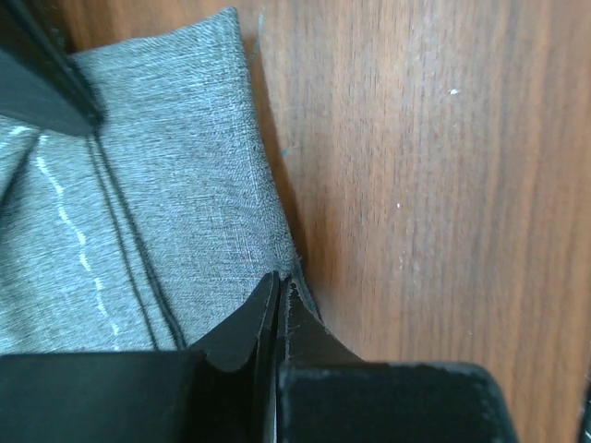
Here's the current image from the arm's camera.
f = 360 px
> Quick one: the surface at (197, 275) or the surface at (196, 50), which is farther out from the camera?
The surface at (197, 275)
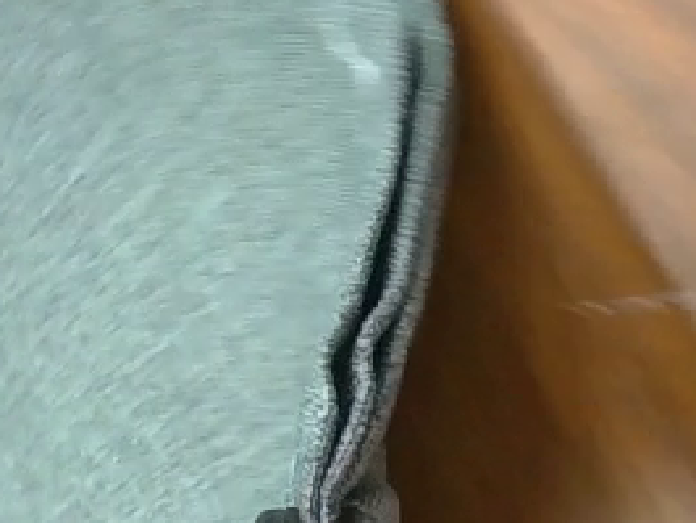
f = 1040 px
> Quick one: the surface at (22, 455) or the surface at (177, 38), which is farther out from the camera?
The surface at (22, 455)
